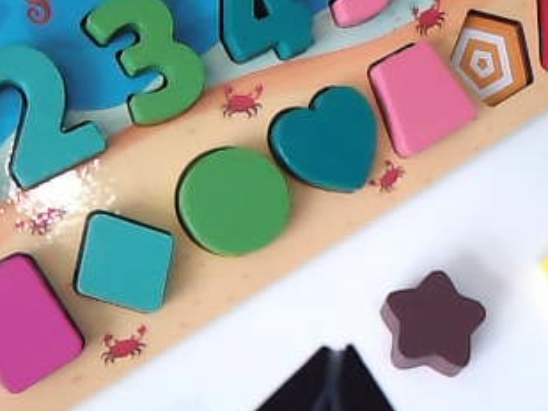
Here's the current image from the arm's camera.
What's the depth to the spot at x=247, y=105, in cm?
Its depth is about 26.0 centimeters.
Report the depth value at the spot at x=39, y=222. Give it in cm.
Estimated at 23.9 centimeters.
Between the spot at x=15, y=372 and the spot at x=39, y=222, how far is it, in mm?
Looks like 42 millimeters.
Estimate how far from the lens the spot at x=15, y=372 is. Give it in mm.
The depth is 228 millimeters.
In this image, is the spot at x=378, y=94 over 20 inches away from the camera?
No.
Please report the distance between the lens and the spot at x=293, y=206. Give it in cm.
That's 26.0 centimeters.
